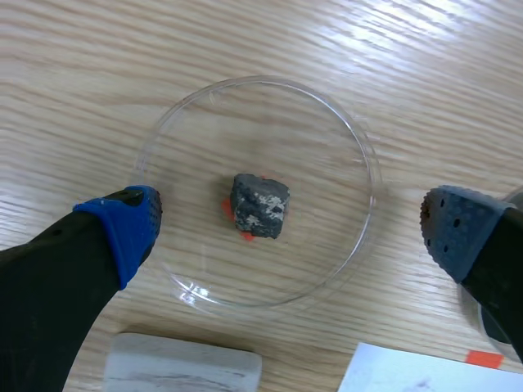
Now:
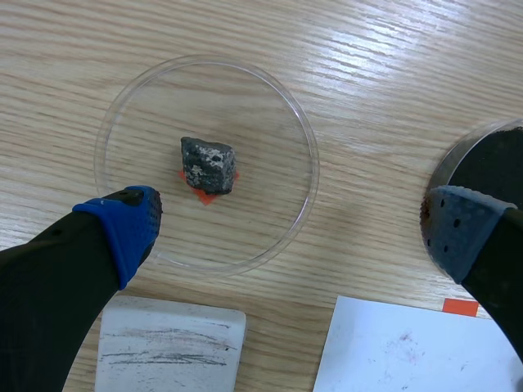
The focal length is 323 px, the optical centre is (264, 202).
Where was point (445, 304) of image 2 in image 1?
[469, 356]
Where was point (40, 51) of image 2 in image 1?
[43, 55]
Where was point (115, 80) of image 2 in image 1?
[132, 97]
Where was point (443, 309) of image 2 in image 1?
[465, 360]
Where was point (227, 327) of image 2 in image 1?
[242, 376]
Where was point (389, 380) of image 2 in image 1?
out of view
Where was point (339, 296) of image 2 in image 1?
[360, 343]
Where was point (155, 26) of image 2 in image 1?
[183, 35]
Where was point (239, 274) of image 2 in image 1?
[257, 316]
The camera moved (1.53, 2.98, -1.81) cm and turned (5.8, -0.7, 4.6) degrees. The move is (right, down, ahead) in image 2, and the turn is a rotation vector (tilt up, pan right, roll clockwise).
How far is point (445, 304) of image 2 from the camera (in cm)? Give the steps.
In image 1: (469, 356)
Lens distortion: small
Corrected for the turn = (469, 356) rotated by (-5.8, 0.7, -4.6) degrees = (500, 381)
Shift in y = 381 − 304 = 77 px
Pixels from centre = 381 − 202 = 179 px
Depth = (focal length × move down − pixels from centre × move ahead) / shift = (323 × 2.98 − 179 × (-1.81)) / 77 = (962.54 − (-323.99)) / 77 = 1286.53 / 77 = 16.7 cm
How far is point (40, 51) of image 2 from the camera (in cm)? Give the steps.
In image 1: (43, 55)
Lens distortion: small
Corrected for the turn = (43, 55) rotated by (-5.8, 0.7, -4.6) degrees = (47, 111)
Shift in y = 111 − 51 = 60 px
Pixels from centre = 111 − 202 = -91 px
Depth = (focal length × move down − pixels from centre × move ahead) / shift = (323 × 2.98 − (-91) × (-1.81)) / 60 = (962.54 − 164.71) / 60 = 797.83 / 60 = 13.3 cm
